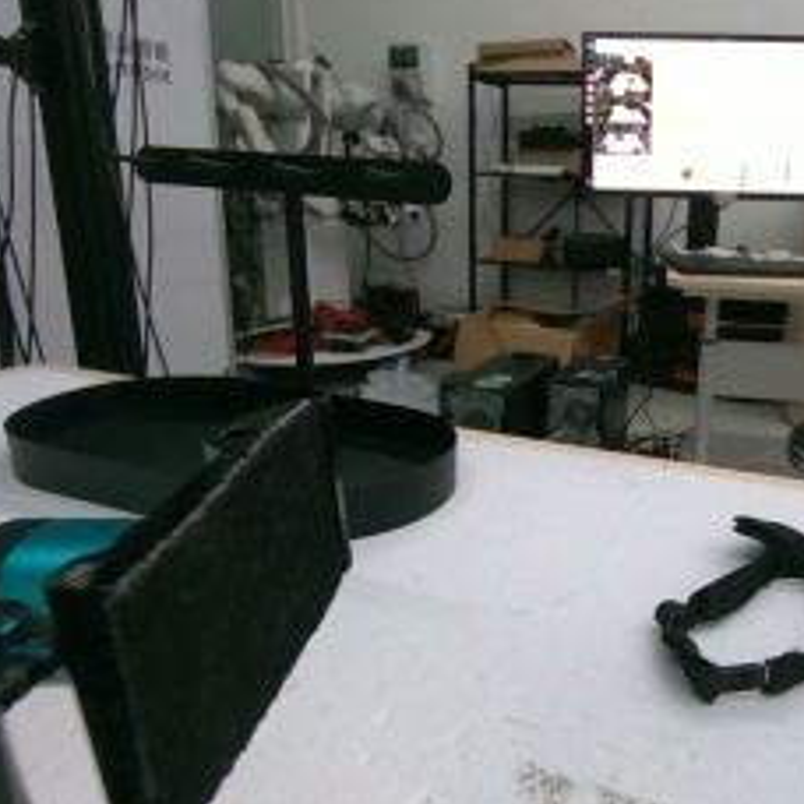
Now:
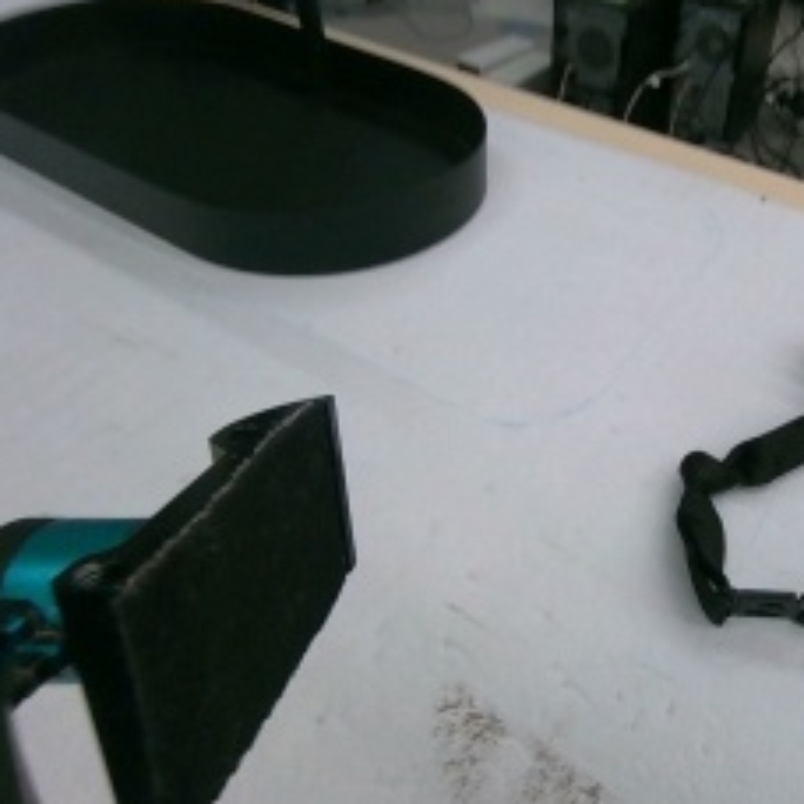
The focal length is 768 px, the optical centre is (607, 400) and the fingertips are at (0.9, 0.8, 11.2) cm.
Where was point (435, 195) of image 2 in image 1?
[421, 483]
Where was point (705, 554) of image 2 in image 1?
[690, 651]
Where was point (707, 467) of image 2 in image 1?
[675, 609]
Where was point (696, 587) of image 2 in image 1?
[689, 676]
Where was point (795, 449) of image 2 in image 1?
[733, 594]
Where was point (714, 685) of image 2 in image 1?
[718, 738]
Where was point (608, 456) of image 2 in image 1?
[599, 621]
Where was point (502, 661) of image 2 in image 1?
[557, 746]
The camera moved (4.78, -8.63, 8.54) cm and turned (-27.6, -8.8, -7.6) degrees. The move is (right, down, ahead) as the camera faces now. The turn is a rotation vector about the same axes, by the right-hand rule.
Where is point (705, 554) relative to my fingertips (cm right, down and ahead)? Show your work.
Match in image 1: (690, 651)
Lens distortion: small
Without the rotation = (690, 651) rotated by (27.6, 8.8, 7.6) degrees = (799, 290)
Parallax in y = 290 - 554 = -264 px
Pixels from centre = 290 - 400 = -110 px
Depth = (focal length * move down - pixels from centre * move ahead) / parallax = (768 * (-8.63) - (-110) * 8.54) / (-264) = (-6627.84 - (-939.4)) / (-264) = -5688.44 / (-264) = 21.5 cm
Right of the camera = (x - centre x) * depth / focal length = (705 - 607) * 21.5 / 768 = 2.7 cm
Down from the camera = (y - centre y) * depth / focal length = (554 - 400) * 21.5 / 768 = 4.3 cm
From the fingertips = (right, down, depth) - fingertips = (2.7, 4.3, 21.5) - (0.9, 0.8, 11.2) = (1.8, 3.5, 10.3) cm
Between the fingers? no
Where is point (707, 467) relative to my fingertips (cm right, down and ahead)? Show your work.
Match in image 1: (675, 609)
Lens distortion: small
Without the rotation = (675, 609) rotated by (27.6, 8.8, 7.6) degrees = (793, 248)
Parallax in y = 248 - 467 = -219 px
Pixels from centre = 248 - 400 = -152 px
Depth = (focal length * move down - pixels from centre * move ahead) / parallax = (768 * (-8.63) - (-152) * 8.54) / (-219) = (-6627.84 - (-1298.08)) / (-219) = -5329.76 / (-219) = 24.3 cm
Right of the camera = (x - centre x) * depth / focal length = (707 - 607) * 24.3 / 768 = 3.2 cm
Down from the camera = (y - centre y) * depth / focal length = (467 - 400) * 24.3 / 768 = 2.1 cm
From the fingertips = (right, down, depth) - fingertips = (3.2, 2.1, 24.3) - (0.9, 0.8, 11.2) = (2.3, 1.3, 13.1) cm
Between the fingers? no
